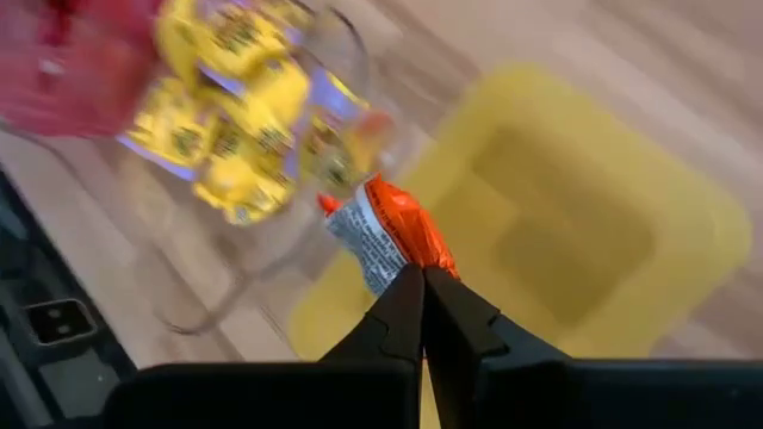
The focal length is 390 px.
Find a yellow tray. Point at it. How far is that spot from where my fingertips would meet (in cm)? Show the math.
Where the fingertips would meet: at (426, 280), depth ~ 10.9 cm
Yellow tray: at (572, 227), depth ~ 22.2 cm
Forward = object depth - fingertip depth = 22.2 - 10.9 = 11.3 cm
Right of the fingertips ~ 9.5 cm
Down from the fingertips ~ -1.1 cm
Straight-line distance = sqrt(forward**2 + right**2 + down**2) = sqrt(11.3**2 + 9.5**2 + (-1.1)**2) = 14.8 cm
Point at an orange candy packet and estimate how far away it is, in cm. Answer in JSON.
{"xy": [391, 234], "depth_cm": 11.4}
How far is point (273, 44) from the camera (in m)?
0.278
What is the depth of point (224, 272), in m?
0.309
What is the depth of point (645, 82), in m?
0.212
